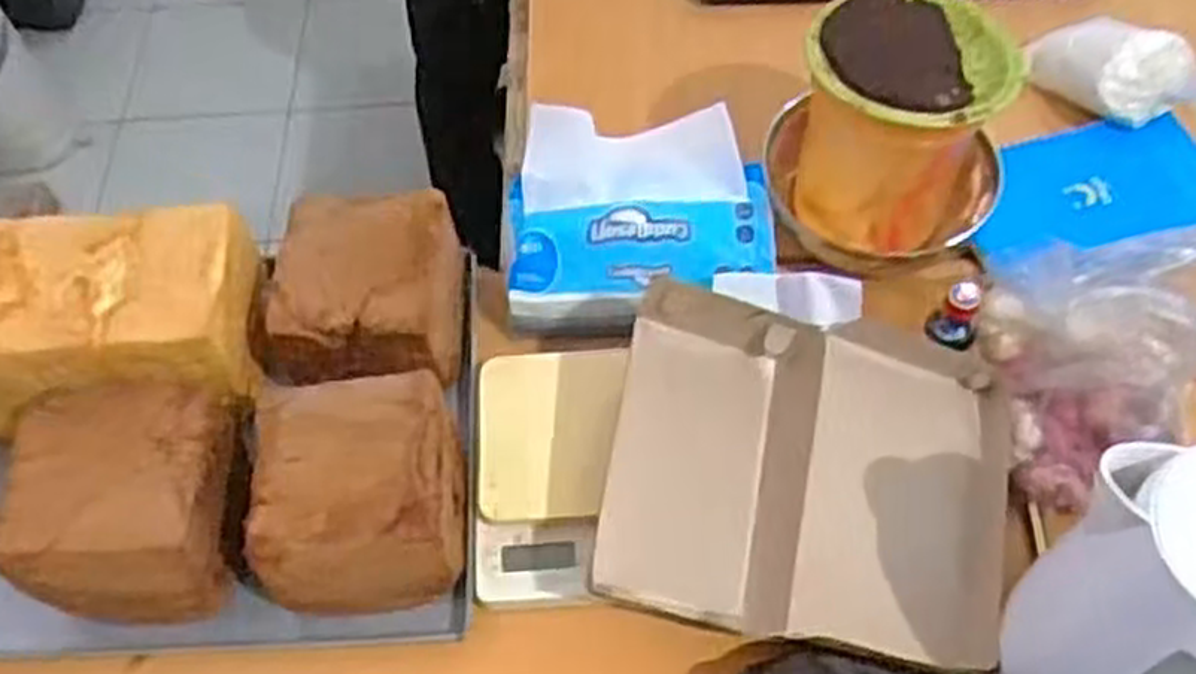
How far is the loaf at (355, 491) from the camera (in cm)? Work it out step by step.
Endpoints: (353, 378), (353, 613)
Real size ≈ 14.0 cm
Size in pixels = 613 - 378 = 235 px
Focal length ≈ 1140 px
Depth = focal length × real size / size in pixels = 1140 × 14.0 / 235 = 67.9 cm
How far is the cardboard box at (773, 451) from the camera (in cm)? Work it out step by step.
Endpoints: (611, 445), (1005, 518)
Real size ≈ 25.1 cm
Size in pixels = √((1005 - 611)² + (518 - 445)²) = 401 px
Depth = focal length × real size / size in pixels = 1140 × 25.1 / 401 = 71.4 cm
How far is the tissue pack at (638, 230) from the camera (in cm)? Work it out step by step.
Endpoints: (505, 216), (773, 216)
Real size ≈ 18.6 cm
Size in pixels = 773 - 505 = 268 px
Depth = focal length × real size / size in pixels = 1140 × 18.6 / 268 = 79.1 cm
